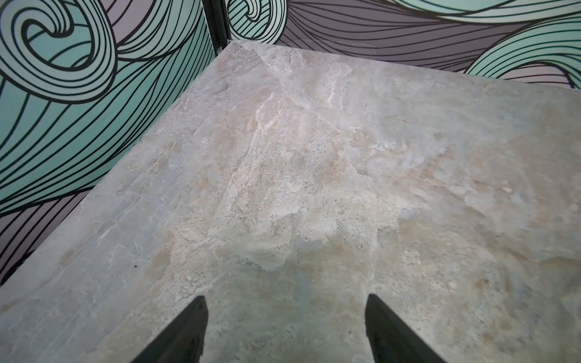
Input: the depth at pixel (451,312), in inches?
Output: 5.7 inches.
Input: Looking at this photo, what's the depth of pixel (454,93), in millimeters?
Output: 289 millimeters from the camera.
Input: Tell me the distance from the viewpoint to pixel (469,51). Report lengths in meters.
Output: I'd estimate 0.331 meters.
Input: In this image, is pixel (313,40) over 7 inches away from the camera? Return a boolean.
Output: true
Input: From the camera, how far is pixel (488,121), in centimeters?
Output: I'd say 25.7 centimeters.
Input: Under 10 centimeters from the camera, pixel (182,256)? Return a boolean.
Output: false
